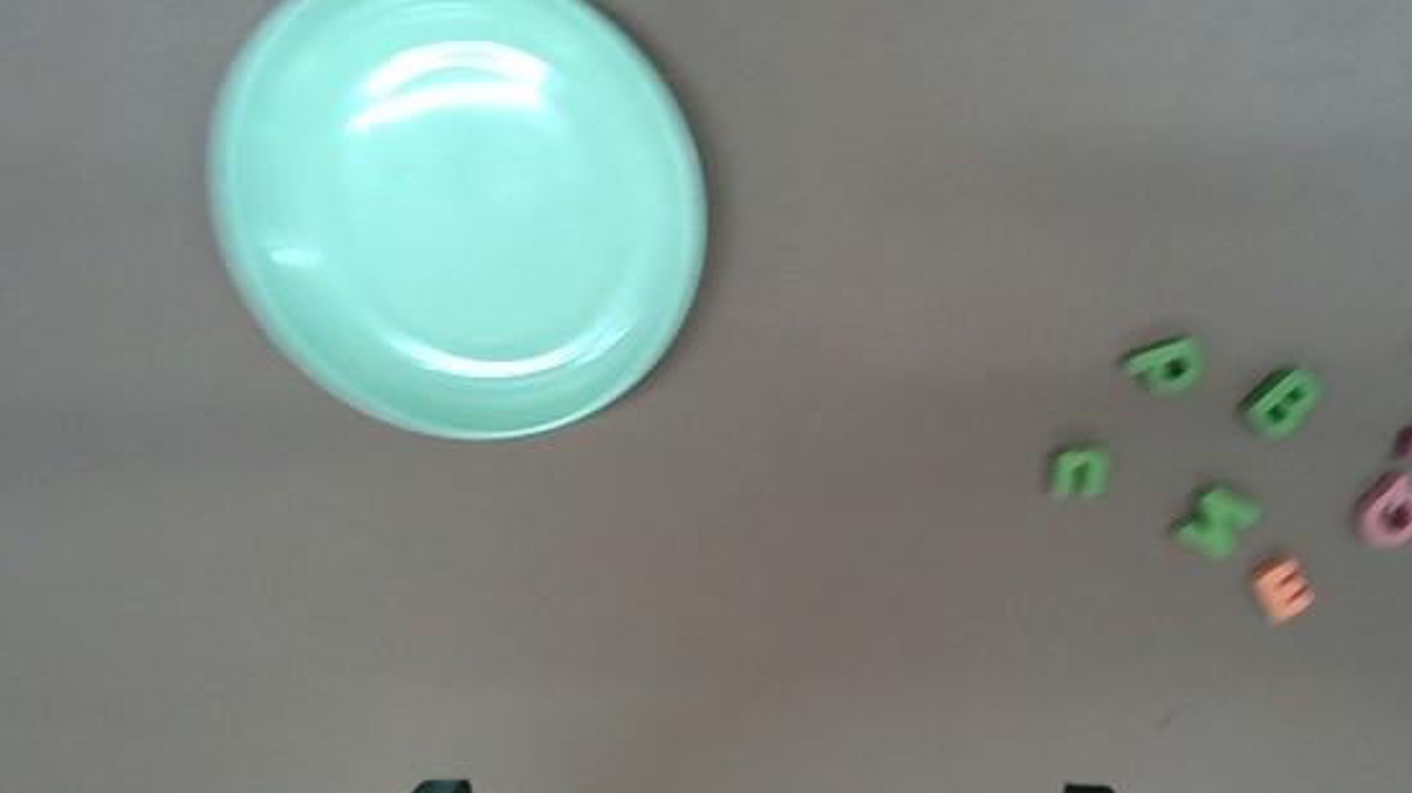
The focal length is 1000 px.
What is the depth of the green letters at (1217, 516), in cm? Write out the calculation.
True size ≈ 3.4 cm
Edges: (1195, 548), (1234, 494)
Apparent size = √((1234 - 1195)² + (548 - 494)²) = 67 px
Depth = focal length · true size / apparent size = 1000 · 3.4 / 67 = 50.7 cm
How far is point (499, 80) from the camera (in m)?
0.42
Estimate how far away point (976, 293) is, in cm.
46.9
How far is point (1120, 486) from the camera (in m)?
0.51
